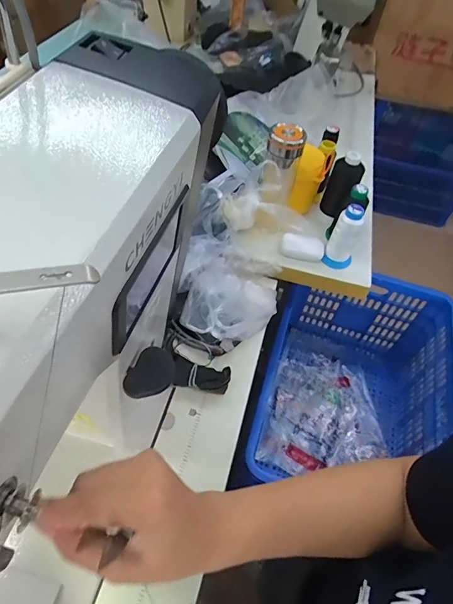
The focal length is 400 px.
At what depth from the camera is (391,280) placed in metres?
1.01

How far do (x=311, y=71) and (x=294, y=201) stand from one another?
0.33 metres

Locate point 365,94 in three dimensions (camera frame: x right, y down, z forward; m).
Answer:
(0.408, -0.607, 1.164)

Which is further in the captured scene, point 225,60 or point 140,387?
point 225,60

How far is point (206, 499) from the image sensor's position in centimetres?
27.7

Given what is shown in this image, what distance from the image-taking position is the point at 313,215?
866mm

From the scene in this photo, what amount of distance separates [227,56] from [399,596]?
1.32 m

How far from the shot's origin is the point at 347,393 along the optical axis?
1129 millimetres

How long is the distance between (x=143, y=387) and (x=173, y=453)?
210mm

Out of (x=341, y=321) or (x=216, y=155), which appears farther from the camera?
(x=341, y=321)

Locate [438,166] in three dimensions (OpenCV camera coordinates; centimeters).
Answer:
(93.2, -59.5, 174.5)

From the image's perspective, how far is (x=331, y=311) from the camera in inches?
46.05

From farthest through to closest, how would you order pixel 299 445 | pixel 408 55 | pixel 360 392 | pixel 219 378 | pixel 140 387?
pixel 408 55
pixel 360 392
pixel 299 445
pixel 219 378
pixel 140 387

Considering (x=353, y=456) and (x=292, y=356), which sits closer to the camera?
(x=353, y=456)

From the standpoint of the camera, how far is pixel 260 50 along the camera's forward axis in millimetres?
1134

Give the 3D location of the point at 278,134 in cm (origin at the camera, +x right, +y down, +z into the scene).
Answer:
(8.6, -27.8, 65.9)

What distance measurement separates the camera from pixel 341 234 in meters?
0.71

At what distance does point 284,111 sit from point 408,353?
77.3cm

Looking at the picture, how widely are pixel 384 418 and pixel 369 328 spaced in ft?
0.84

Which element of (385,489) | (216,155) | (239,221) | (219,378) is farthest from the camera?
(216,155)

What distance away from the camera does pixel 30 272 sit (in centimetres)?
16.7

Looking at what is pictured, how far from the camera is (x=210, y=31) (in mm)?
1205

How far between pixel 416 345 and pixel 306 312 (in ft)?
1.08
